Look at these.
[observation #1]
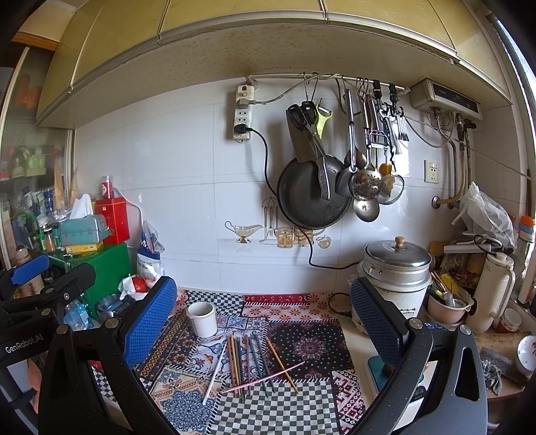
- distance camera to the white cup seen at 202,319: 56 centimeters
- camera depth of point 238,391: 38 centimeters
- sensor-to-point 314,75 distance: 51 centimeters
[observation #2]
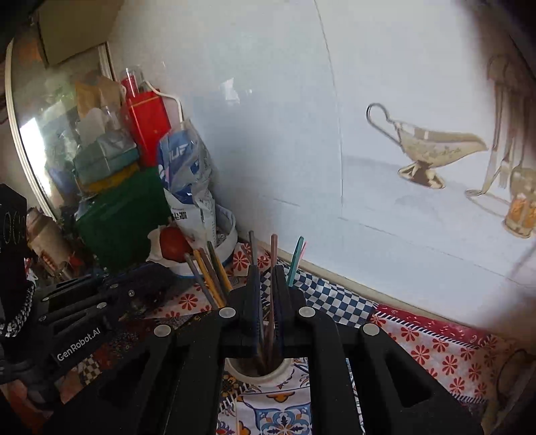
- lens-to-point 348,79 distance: 16 centimeters
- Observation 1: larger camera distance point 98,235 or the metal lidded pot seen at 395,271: point 98,235
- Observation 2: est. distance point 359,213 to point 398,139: 11 centimeters
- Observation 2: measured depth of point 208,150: 41 centimeters
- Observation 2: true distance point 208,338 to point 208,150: 40 centimeters
